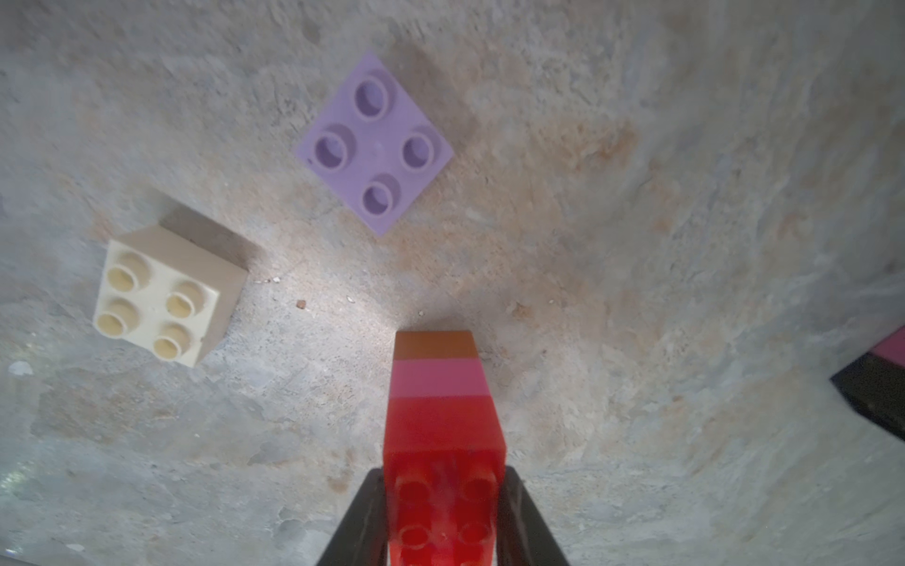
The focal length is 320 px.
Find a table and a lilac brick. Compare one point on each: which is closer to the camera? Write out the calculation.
Table: pixel (685, 195), depth ~ 11.5 cm
Lilac brick: pixel (374, 142), depth ~ 8.6 cm
Compare the depths: 8.6 < 11.5
Closer to the camera: lilac brick
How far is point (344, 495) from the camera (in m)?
0.17
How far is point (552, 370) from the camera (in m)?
0.14
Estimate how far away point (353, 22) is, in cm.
9.1
